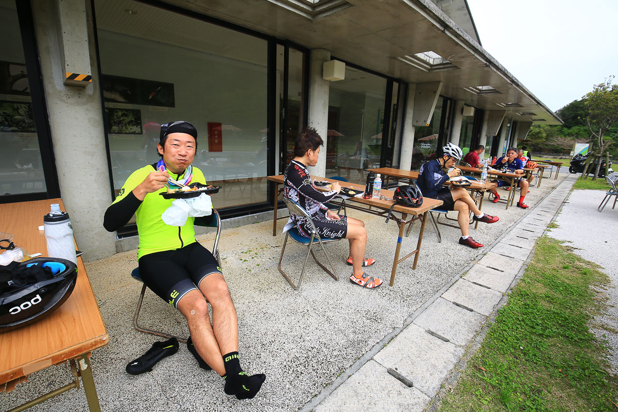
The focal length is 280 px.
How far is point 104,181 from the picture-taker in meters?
3.01

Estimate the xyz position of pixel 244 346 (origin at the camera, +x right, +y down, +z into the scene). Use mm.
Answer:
(-451, 986, 1959)

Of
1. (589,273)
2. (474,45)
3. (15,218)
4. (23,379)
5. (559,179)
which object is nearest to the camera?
(23,379)

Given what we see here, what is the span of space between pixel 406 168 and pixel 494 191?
2.15 meters

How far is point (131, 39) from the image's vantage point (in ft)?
18.9

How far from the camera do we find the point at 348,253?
358 cm

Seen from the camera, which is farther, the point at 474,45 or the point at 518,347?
the point at 474,45

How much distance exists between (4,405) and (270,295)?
170 cm

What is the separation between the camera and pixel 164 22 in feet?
15.4

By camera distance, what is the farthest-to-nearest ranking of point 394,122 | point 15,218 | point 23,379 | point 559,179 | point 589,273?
point 559,179
point 394,122
point 589,273
point 15,218
point 23,379

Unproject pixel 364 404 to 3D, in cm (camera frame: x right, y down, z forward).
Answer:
(31, 113, 158)

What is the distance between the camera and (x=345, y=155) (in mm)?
7441

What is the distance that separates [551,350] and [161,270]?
283cm

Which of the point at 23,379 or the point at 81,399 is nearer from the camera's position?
the point at 23,379

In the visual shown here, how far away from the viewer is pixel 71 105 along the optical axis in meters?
2.70

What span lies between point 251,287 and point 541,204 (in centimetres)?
782

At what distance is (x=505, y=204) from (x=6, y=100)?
30.3 feet

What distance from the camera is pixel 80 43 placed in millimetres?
2535

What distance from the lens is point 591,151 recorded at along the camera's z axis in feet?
51.2

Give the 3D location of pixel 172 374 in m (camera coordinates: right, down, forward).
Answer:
(-0.84, 1.04, 1.72)

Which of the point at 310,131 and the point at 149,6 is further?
the point at 149,6

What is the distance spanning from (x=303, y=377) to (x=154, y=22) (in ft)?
18.9

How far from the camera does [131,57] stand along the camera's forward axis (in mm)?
5957
